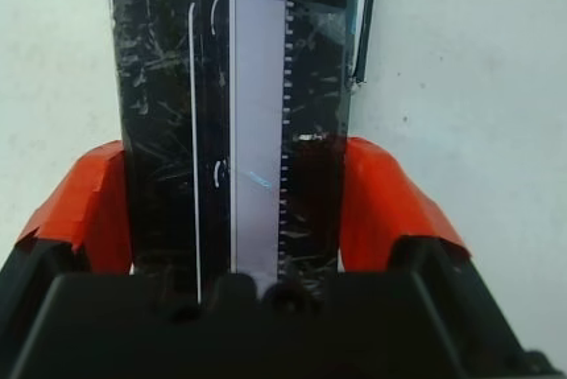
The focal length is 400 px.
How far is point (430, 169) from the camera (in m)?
0.152
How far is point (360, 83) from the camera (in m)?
0.149
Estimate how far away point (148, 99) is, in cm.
9.9
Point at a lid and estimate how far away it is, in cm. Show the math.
Location: (235, 13)
Opposite edges: (120, 100), (347, 103)
Size in the image = √((347 − 120)² + (103 − 100)²) = 227 px
True size ≈ 5.7 cm
Depth = focal length × true size ÷ size in the image = 400 × 5.7 ÷ 227 = 10.0 cm
